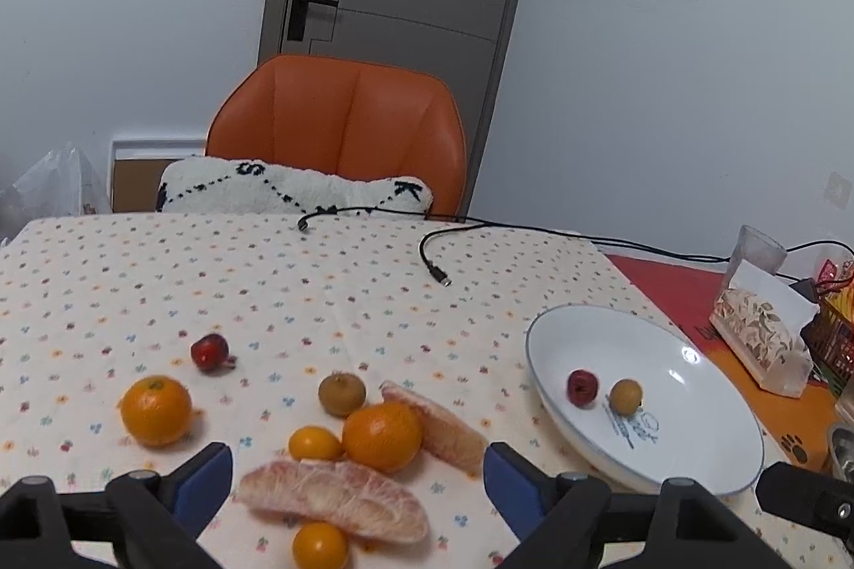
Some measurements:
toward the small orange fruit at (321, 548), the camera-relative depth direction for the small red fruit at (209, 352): closer
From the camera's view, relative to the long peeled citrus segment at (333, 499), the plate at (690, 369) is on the right.
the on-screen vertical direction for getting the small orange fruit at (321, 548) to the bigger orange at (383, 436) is up
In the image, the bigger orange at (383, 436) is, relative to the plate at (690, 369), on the left.
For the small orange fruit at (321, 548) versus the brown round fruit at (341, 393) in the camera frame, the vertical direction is down.
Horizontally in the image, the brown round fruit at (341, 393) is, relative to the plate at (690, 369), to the left.
